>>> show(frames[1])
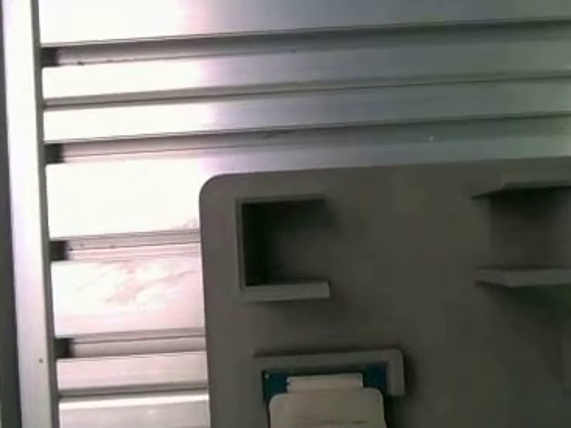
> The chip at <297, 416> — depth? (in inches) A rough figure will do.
9 in
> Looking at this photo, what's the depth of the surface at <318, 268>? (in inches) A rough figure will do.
10 in
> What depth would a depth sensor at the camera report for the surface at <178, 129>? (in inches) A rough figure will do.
10 in
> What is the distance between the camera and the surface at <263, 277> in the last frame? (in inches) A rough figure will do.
9 in
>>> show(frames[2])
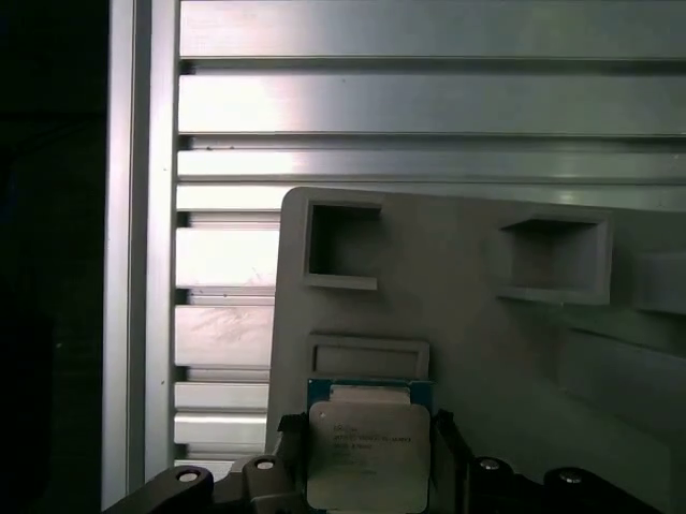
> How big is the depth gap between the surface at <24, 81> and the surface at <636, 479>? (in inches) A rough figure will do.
33 in
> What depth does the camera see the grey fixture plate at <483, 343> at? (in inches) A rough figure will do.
8 in
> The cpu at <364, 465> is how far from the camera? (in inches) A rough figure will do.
6 in
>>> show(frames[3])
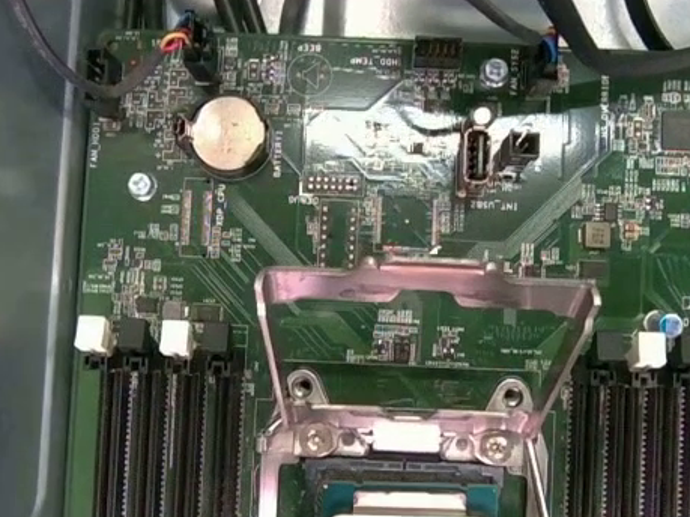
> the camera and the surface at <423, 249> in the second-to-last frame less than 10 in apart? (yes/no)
yes
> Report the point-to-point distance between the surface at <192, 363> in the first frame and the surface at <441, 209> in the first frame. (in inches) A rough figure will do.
5 in
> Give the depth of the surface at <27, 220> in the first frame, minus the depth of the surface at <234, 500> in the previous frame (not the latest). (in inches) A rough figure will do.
6 in
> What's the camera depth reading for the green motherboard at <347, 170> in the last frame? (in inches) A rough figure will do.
6 in
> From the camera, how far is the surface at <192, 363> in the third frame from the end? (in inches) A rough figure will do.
10 in
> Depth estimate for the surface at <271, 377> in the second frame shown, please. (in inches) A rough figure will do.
8 in
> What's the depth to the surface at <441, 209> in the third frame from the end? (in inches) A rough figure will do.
10 in
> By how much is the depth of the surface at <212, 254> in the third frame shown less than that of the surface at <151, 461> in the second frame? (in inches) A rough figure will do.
2 in
